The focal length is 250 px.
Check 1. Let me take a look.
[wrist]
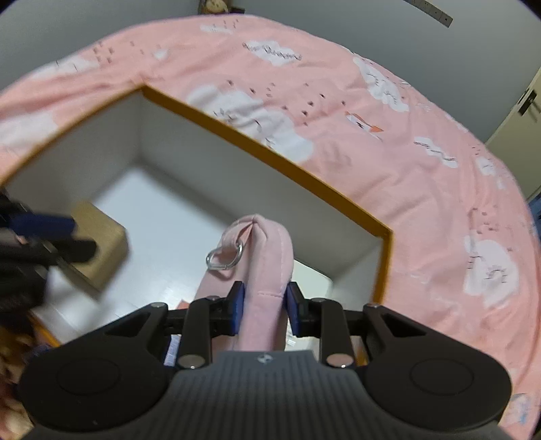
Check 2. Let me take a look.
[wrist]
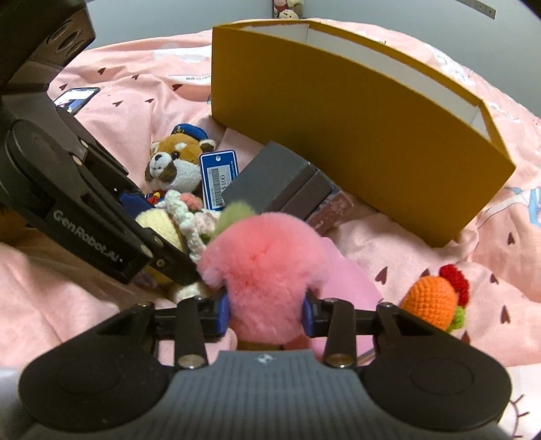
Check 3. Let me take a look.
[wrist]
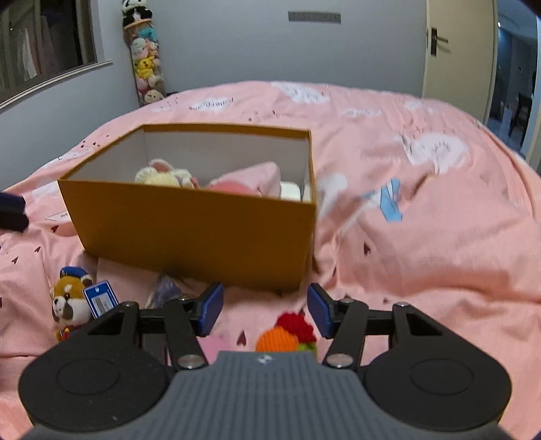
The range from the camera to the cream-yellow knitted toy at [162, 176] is 25.8 cm.
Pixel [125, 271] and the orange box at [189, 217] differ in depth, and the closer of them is the orange box at [189, 217].
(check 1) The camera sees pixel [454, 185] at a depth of 46.9 cm.
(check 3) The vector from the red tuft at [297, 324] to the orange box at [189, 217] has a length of 13.1 cm.
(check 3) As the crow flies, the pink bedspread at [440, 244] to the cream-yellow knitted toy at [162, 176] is 29.6 cm.
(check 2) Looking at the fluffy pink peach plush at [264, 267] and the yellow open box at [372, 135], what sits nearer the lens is the fluffy pink peach plush.
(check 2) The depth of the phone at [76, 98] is 23.9 cm.
